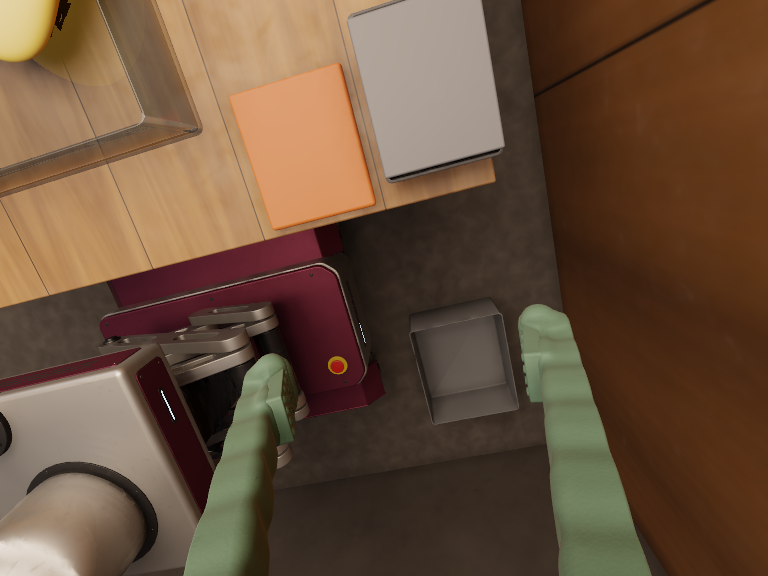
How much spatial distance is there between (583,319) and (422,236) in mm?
475

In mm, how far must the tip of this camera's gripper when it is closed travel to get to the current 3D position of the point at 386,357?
1085

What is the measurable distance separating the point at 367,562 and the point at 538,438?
64.8 centimetres

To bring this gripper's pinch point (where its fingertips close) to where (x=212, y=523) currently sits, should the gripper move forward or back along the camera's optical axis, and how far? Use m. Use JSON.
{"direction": "back", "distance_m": 0.087}

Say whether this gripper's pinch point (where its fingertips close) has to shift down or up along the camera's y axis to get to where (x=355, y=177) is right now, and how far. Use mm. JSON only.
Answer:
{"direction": "up", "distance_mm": 135}

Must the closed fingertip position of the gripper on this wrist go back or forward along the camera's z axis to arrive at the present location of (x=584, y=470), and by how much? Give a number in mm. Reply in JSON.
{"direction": "back", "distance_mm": 95}

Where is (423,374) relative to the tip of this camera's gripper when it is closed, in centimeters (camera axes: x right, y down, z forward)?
(11.1, 23.4, 102.6)

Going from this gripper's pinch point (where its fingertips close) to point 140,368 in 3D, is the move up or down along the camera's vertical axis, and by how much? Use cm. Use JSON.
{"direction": "down", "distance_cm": 6.7}

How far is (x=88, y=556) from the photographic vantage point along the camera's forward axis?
1.362ft

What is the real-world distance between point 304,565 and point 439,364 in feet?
2.23

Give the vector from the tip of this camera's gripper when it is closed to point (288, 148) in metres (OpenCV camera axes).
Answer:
(-0.099, -0.161, 0.202)

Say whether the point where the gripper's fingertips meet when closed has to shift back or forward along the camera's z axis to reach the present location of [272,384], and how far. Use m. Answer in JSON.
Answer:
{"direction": "back", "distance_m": 0.024}

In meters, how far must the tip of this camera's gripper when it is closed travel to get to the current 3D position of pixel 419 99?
0.23

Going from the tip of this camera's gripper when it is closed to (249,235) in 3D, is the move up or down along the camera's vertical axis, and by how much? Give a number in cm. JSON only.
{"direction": "up", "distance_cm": 8.4}

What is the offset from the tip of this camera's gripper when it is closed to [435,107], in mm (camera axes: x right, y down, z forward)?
(32, -171, 139)

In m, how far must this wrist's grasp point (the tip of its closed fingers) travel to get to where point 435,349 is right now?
1.07

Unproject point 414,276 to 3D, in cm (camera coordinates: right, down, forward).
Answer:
(9.0, -3.4, 115.6)

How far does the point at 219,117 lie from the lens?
376 millimetres

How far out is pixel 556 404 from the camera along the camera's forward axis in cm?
9.9

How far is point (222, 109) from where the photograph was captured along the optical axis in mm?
374
